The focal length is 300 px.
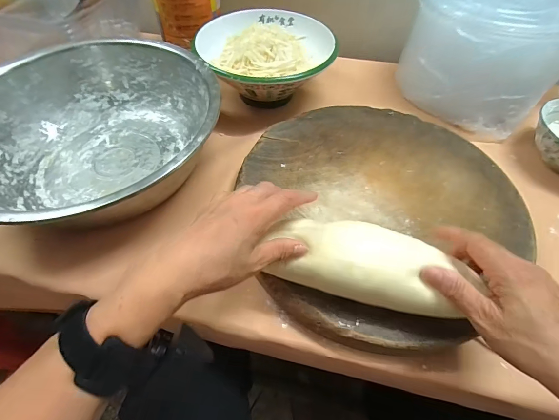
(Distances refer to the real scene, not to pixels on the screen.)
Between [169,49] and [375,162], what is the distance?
35.8cm

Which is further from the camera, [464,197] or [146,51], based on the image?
[146,51]

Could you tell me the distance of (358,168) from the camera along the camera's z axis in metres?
0.412

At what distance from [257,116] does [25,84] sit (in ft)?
1.196

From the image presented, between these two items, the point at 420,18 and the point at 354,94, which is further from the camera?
the point at 354,94

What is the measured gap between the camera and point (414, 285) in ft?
0.840

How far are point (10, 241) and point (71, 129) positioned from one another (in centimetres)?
21.1

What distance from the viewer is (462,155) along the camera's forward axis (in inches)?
16.84

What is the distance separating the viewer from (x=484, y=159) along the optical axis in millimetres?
425

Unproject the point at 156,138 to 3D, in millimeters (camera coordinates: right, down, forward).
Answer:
(-204, -119, 495)

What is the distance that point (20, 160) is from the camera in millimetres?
437

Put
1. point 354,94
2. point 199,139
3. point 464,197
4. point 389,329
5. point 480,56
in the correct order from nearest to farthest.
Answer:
point 389,329 < point 199,139 < point 464,197 < point 480,56 < point 354,94

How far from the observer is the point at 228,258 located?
226 millimetres

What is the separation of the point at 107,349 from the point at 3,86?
45.6 cm

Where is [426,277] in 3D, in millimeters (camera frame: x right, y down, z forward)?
(124, 57, 256)

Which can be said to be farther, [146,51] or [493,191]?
[146,51]

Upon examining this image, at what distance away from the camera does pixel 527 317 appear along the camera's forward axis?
0.208m

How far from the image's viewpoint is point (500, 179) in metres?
0.406

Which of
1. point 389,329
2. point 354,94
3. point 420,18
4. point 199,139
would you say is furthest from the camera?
point 354,94

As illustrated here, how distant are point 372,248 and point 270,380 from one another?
80.7cm

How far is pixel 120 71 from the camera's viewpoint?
0.499 m

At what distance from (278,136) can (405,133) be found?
0.617ft

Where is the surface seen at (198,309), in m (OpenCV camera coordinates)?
(-0.092, 0.113, 0.339)
